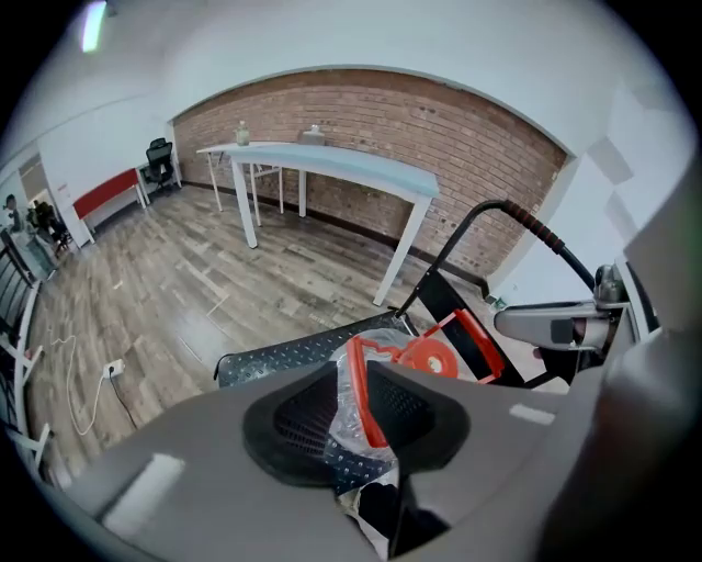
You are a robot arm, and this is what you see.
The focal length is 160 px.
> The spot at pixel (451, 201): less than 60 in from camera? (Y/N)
Y
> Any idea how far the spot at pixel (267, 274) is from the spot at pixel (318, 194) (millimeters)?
954 mm
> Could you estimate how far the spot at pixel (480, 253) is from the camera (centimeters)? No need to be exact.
120 cm
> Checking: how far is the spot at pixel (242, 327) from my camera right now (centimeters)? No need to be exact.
77 cm
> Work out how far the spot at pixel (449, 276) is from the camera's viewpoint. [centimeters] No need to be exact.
139 cm
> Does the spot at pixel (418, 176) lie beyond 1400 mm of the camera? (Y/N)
N
